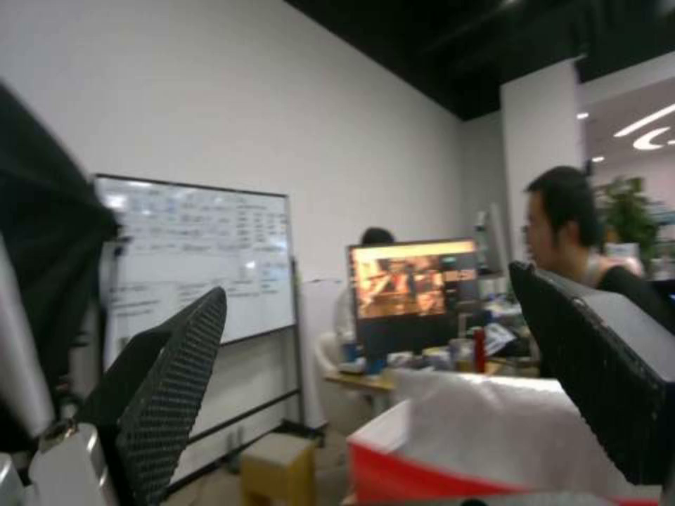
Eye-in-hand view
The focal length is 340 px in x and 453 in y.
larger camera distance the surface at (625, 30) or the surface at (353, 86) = surface at (625, 30)
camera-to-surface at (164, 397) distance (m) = 0.08
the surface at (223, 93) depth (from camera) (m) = 2.74
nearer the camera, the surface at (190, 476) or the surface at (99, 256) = surface at (99, 256)
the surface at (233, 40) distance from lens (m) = 2.84
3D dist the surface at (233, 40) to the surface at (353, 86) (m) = 1.59
